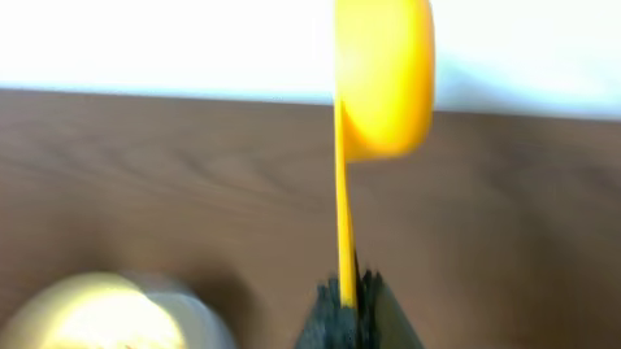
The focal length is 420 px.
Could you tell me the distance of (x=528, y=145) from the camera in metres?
0.416

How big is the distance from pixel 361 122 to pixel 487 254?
291 millimetres

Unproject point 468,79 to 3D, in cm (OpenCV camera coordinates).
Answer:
(17.3, -10.4, 44.7)

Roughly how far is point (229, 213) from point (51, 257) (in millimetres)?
186

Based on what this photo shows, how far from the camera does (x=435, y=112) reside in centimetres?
46.4

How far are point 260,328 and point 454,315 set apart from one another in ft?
0.528

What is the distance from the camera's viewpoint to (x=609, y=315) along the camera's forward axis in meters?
0.314

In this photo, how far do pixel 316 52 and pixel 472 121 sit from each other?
187 mm

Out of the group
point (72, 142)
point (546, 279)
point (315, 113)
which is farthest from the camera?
point (72, 142)

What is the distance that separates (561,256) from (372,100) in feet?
1.044

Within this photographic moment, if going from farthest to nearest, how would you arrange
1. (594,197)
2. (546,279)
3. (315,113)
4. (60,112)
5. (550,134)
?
(60,112), (315,113), (550,134), (594,197), (546,279)

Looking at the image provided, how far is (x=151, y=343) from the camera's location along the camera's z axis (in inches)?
12.62

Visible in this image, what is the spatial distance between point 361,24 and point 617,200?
37.4 centimetres

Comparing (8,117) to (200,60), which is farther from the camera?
(8,117)

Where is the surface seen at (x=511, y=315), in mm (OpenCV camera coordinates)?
(161, 114, 328)

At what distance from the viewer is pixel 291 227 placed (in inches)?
16.21

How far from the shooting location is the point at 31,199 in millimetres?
498

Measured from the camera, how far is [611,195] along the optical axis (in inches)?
14.58

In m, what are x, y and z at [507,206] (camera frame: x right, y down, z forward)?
(0.185, 0.030, 0.383)

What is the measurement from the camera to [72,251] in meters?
0.446

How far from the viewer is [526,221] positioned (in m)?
0.371

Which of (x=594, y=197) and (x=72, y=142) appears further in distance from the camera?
(x=72, y=142)

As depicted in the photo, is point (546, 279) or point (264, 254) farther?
point (264, 254)
